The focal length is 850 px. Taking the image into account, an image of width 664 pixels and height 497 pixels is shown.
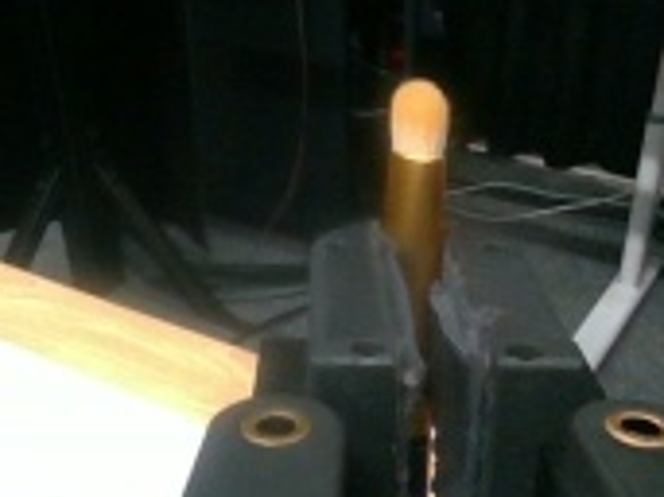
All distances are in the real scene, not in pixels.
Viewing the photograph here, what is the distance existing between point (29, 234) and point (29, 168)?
12.9 cm

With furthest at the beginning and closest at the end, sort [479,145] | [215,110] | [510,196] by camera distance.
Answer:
[479,145] > [510,196] > [215,110]

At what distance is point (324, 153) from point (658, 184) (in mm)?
643

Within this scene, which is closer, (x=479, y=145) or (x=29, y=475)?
(x=29, y=475)

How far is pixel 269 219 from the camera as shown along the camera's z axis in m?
1.762

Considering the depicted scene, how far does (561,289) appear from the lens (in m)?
1.798

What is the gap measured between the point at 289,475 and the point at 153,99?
1.663 metres

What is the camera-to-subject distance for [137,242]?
5.642 feet

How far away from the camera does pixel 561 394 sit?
76 millimetres

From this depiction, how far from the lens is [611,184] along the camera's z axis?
2168 millimetres

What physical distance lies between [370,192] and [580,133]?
0.692 meters

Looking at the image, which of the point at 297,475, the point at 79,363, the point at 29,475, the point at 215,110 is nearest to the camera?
the point at 297,475

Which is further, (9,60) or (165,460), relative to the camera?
(9,60)

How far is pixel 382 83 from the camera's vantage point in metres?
1.721

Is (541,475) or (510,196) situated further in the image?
(510,196)

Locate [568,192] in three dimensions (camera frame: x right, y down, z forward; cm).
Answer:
(60.2, -14.3, 215.4)

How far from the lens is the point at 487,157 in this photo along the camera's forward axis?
7.632ft

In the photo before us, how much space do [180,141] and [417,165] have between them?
1.646 metres

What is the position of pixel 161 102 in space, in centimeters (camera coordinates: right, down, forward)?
(-33.7, -28.7, 166.8)

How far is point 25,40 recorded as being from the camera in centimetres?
150.9

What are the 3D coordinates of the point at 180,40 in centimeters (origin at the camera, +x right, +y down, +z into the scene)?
(-28.6, -39.2, 159.7)

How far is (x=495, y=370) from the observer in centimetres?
7.6

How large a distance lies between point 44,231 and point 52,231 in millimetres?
53
